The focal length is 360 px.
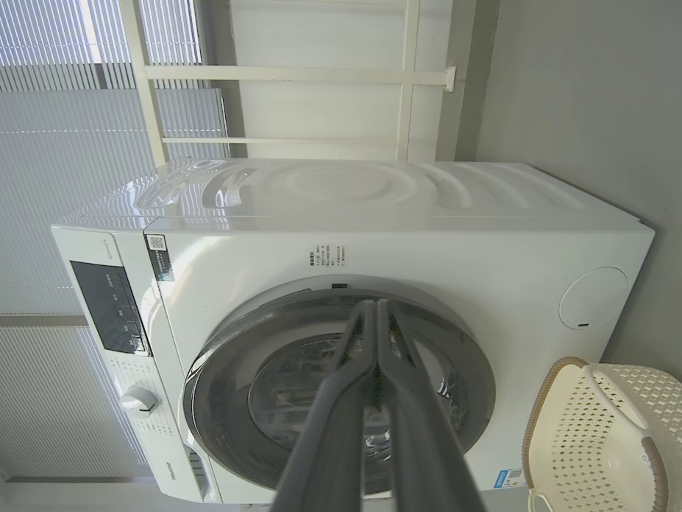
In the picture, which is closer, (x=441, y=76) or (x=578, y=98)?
(x=578, y=98)

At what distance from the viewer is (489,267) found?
45.7cm

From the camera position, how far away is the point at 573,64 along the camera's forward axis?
2.085ft

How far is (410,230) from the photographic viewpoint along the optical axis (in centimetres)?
42.8

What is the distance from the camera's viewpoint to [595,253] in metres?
0.450

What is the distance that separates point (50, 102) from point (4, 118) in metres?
0.176

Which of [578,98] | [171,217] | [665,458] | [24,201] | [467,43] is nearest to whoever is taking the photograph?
[665,458]

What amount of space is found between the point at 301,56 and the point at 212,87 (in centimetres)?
28.5

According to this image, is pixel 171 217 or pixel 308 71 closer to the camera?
pixel 171 217

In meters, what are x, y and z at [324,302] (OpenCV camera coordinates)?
(-0.019, 0.054, 0.427)

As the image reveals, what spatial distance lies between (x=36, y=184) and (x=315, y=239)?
1.333 metres

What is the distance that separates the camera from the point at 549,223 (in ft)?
1.474

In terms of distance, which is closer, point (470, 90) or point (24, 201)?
point (470, 90)

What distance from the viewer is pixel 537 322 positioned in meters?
0.510

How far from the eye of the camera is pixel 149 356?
520 mm

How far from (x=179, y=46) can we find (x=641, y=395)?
1.267m

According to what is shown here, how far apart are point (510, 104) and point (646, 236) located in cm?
56.9

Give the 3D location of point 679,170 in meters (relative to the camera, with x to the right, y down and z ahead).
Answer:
(0.435, -0.110, 0.425)

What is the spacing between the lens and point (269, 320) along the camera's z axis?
43.4 cm

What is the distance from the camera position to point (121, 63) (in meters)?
1.103

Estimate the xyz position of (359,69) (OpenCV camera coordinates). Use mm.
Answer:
(52, -533, 1024)

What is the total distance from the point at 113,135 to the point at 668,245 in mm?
1442

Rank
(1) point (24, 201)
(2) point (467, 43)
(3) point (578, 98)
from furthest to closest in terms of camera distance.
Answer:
(1) point (24, 201) → (2) point (467, 43) → (3) point (578, 98)
